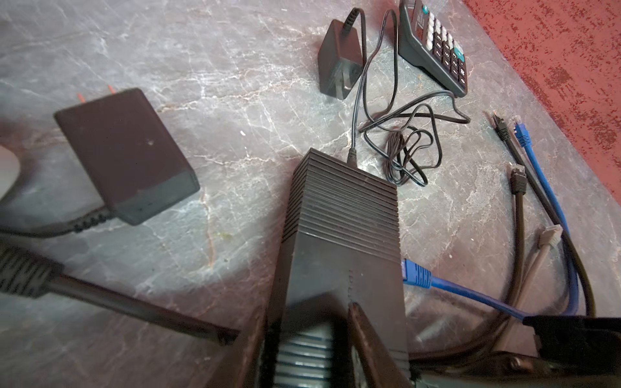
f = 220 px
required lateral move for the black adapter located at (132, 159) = left
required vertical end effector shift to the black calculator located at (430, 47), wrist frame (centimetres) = up 11.7
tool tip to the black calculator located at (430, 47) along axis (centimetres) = 25.7
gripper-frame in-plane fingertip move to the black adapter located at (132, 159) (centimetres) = left 7.4 / up 5.7
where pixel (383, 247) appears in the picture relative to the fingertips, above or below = above
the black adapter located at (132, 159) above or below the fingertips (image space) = above
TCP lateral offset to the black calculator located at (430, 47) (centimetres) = right 15.7
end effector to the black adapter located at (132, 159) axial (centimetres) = 3.0
